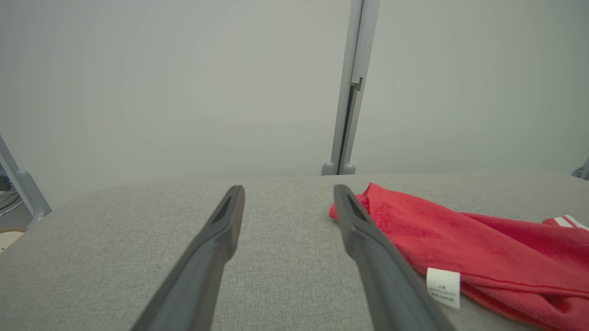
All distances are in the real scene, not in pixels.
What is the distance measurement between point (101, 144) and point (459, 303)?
882 mm

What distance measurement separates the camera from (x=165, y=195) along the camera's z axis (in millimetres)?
359

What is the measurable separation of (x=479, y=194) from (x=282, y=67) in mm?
523

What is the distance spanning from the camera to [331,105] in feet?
2.180

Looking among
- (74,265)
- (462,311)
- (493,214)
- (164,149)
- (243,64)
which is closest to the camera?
(462,311)

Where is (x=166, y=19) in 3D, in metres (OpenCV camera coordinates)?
(-0.308, -0.369, 0.523)

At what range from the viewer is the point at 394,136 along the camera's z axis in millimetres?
718

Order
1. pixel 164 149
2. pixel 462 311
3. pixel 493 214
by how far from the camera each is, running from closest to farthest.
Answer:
1. pixel 462 311
2. pixel 493 214
3. pixel 164 149

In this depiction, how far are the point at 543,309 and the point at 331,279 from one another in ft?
0.546

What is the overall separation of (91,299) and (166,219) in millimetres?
117

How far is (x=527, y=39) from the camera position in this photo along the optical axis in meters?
0.597

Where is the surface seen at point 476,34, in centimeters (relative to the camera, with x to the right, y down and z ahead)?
(48.5, -37.7, 58.4)

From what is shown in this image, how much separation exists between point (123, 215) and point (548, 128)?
1226mm

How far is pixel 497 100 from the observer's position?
0.681 m

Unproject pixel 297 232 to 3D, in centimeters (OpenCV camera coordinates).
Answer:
(0.3, 7.2, 27.8)

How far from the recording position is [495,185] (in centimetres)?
40.8

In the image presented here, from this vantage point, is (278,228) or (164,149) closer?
(278,228)

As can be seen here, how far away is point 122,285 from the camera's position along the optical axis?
0.687ft

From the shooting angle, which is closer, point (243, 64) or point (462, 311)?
point (462, 311)

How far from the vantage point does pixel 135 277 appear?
218 mm

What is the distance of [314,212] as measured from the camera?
12.34 inches

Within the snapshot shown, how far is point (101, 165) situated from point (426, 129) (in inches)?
40.67

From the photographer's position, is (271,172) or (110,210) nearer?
(110,210)
